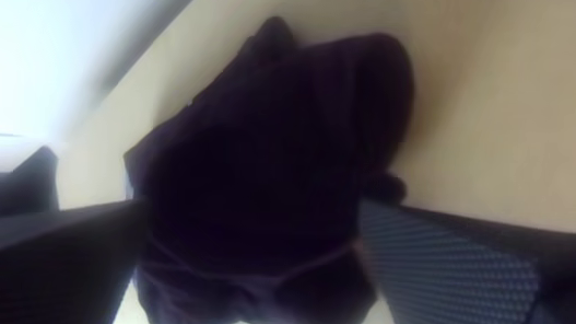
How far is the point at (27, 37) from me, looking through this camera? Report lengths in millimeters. About 597 mm
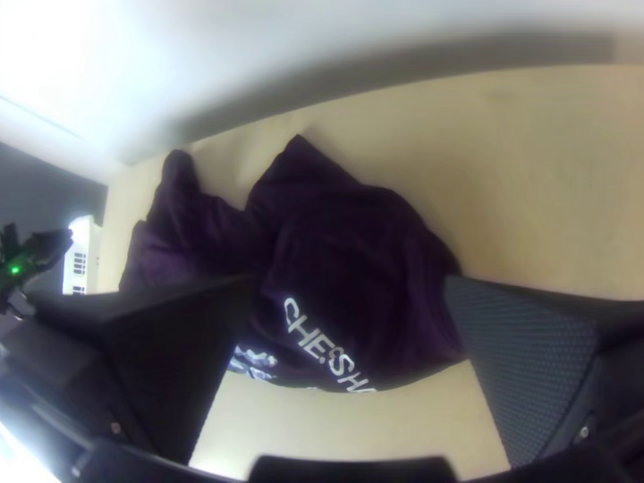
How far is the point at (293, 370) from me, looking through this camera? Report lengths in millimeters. About 329 mm
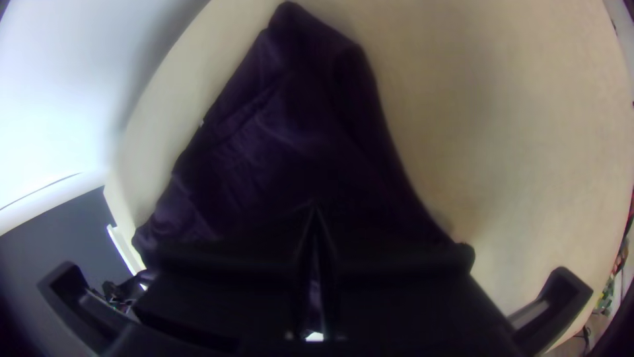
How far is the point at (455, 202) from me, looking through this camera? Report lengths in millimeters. About 146 mm
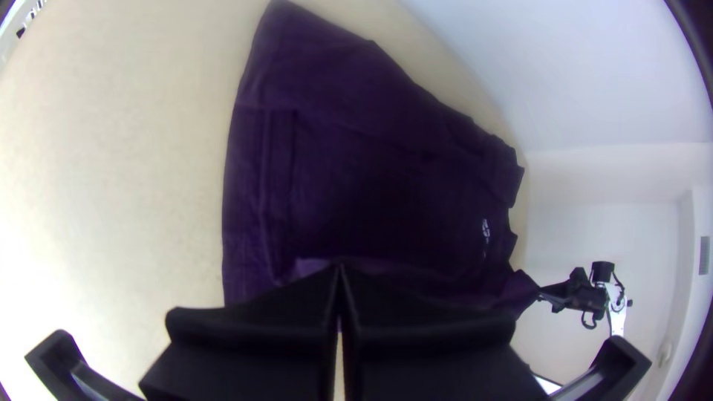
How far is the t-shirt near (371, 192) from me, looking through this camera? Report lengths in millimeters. About 264 mm
